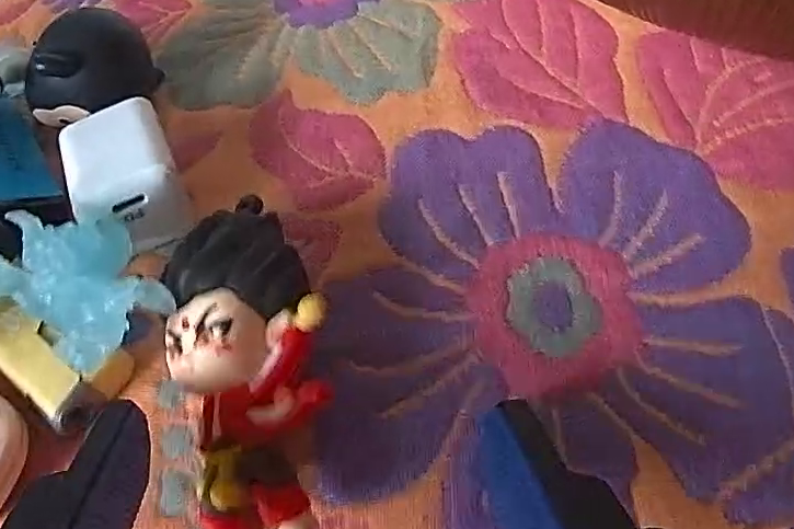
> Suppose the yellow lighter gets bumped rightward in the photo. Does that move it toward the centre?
yes
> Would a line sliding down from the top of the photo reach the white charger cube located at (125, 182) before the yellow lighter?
yes
